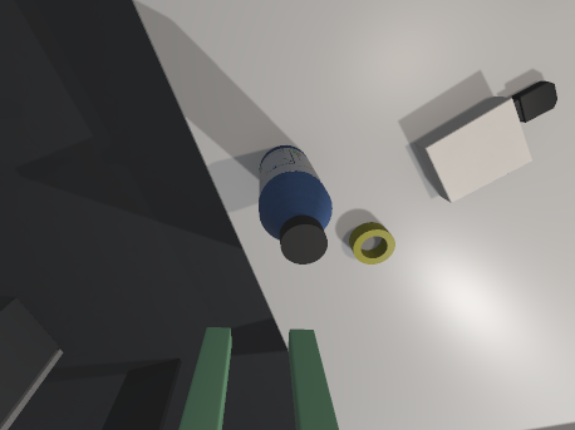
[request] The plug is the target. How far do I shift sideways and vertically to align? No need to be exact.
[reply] Right: 27 cm; up: 6 cm.
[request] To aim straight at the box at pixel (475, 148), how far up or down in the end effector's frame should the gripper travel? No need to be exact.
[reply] Up: 2 cm.
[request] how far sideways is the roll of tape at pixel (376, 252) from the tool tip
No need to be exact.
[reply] Right: 15 cm.
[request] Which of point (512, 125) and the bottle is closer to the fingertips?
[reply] The bottle.
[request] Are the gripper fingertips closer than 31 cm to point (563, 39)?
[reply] No.
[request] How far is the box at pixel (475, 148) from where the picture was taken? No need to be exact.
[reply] Approx. 29 cm.
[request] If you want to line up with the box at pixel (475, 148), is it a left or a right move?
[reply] Right.
